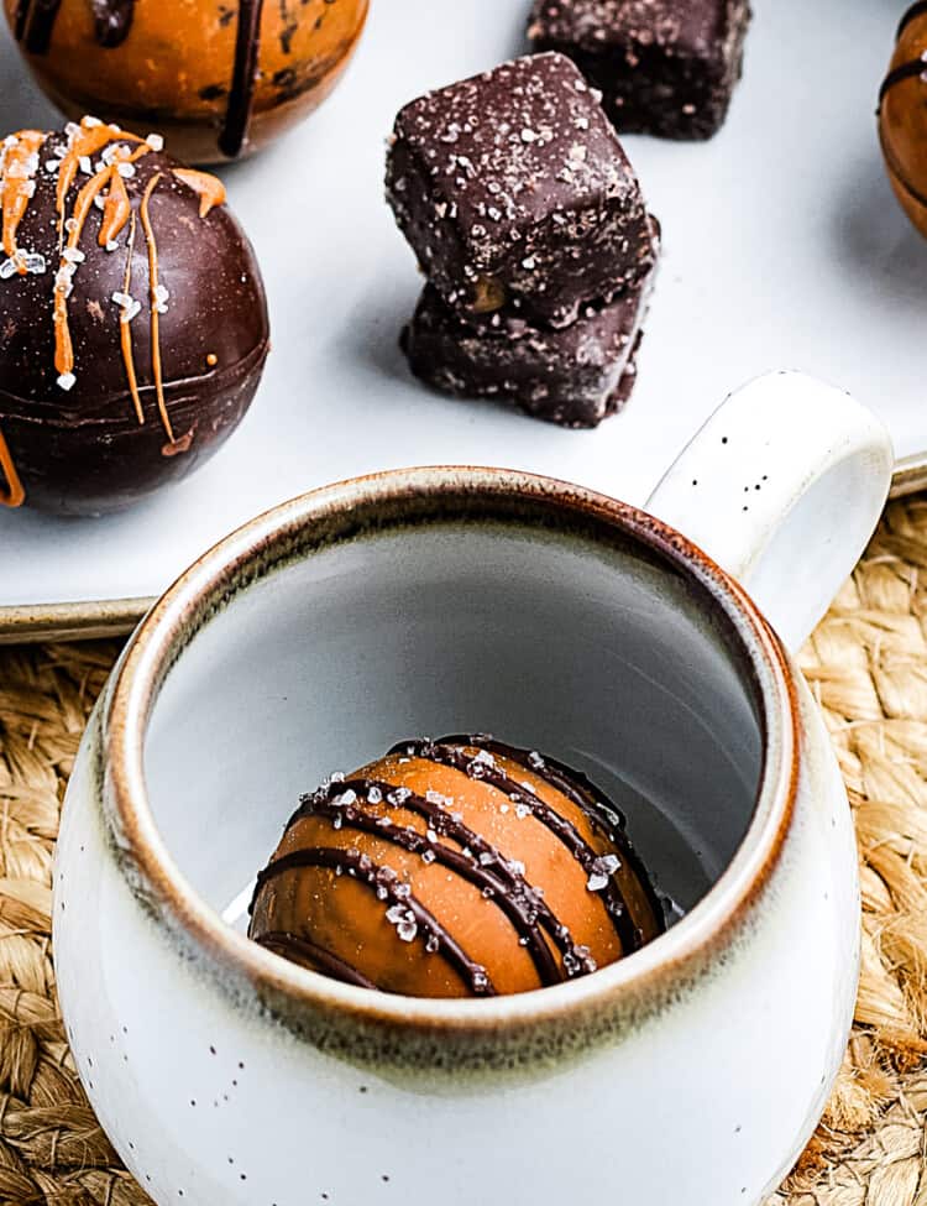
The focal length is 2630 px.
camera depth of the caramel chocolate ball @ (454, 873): 0.322 m.
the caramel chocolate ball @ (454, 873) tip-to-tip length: 0.048 m.
